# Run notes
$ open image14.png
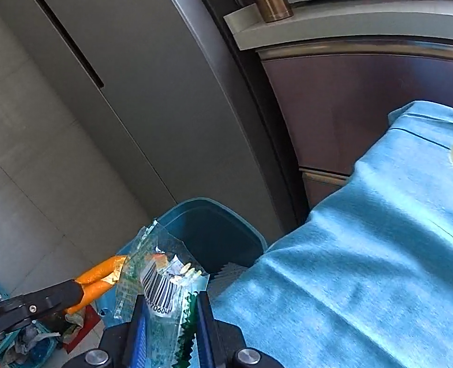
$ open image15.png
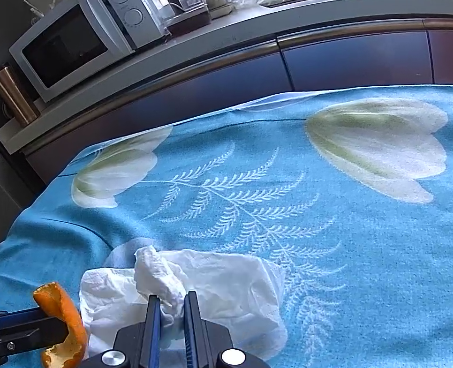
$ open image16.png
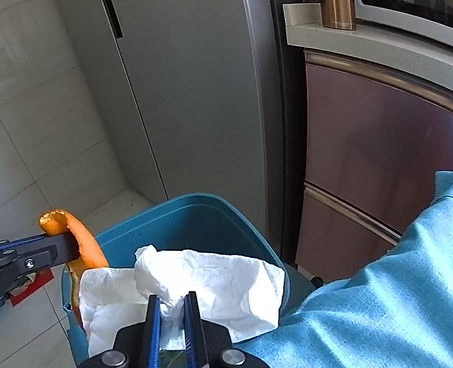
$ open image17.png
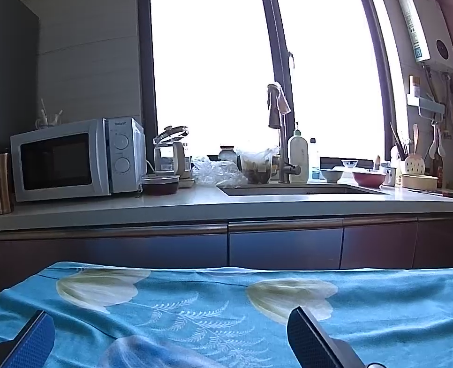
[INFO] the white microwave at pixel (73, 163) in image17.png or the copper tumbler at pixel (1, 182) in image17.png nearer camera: The copper tumbler.
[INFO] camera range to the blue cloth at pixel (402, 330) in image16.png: 12.9 centimeters.
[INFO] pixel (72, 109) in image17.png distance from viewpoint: 114.4 centimeters.
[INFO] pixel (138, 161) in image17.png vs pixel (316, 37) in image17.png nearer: Pixel (138, 161) in image17.png.
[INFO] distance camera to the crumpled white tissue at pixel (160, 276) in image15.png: 11.5 centimeters.
